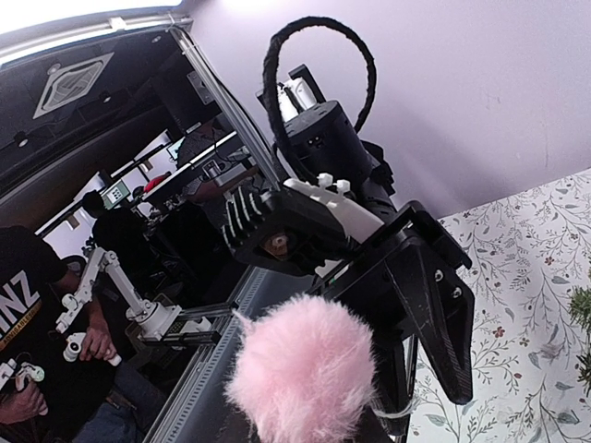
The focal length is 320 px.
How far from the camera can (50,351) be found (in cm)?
61.3

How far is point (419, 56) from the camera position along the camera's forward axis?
570 mm

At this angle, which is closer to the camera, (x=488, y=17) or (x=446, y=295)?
(x=446, y=295)

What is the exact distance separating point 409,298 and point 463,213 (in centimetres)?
62.2

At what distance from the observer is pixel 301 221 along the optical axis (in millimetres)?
137

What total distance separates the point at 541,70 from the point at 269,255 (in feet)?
2.349

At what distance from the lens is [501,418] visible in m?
0.279

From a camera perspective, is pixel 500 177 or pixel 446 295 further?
pixel 500 177

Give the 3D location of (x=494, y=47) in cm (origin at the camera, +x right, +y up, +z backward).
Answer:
(41.0, 35.8, -49.8)

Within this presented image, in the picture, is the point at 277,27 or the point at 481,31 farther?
the point at 277,27

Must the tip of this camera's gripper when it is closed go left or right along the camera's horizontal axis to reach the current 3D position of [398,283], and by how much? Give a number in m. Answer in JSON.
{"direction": "right", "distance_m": 0.049}

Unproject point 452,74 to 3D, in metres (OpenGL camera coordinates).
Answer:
(0.329, 0.309, -0.566)

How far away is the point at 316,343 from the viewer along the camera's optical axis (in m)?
0.067

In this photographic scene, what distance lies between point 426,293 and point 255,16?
71.3cm

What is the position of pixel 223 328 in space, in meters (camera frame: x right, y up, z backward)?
(-0.205, -0.299, -0.820)

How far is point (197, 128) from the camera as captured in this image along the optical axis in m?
0.871

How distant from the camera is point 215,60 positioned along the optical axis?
27.88 inches

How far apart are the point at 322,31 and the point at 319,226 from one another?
24.36 inches

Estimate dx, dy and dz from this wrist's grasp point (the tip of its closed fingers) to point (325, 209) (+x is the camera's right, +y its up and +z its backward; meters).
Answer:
(0.012, 0.057, -0.057)

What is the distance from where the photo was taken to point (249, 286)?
37.24 inches

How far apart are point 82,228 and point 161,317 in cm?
274.1

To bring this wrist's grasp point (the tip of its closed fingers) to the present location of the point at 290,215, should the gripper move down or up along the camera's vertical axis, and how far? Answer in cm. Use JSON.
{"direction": "up", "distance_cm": 5.4}

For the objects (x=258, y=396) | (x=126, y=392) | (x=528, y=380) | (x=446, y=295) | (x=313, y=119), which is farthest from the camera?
(x=126, y=392)

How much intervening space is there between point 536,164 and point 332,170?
67.4cm

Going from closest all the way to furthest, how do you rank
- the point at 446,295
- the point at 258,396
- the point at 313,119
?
the point at 258,396 → the point at 446,295 → the point at 313,119

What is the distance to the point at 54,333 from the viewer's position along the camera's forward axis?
0.642 metres

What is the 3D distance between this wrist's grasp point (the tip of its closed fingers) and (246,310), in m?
0.778
